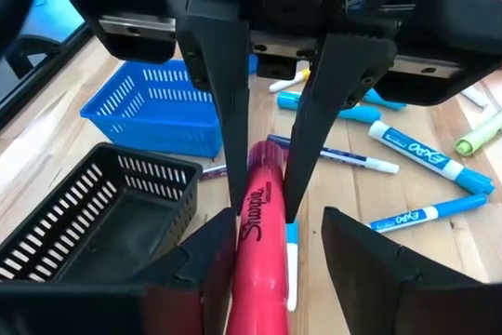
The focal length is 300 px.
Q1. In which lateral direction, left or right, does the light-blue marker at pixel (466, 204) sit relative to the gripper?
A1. right

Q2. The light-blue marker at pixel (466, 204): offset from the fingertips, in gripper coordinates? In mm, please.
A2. right by 169 millimetres, then down by 58 millimetres, then forward by 132 millimetres

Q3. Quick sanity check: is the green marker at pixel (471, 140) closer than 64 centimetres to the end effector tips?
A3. yep

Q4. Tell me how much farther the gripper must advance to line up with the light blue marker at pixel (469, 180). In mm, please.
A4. 149 millimetres

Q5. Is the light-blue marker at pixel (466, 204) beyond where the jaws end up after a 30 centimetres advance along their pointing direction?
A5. nope

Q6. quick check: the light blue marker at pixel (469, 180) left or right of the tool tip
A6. right

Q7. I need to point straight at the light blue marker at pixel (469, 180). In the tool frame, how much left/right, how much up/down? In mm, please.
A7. right by 180 millimetres, then down by 43 millimetres

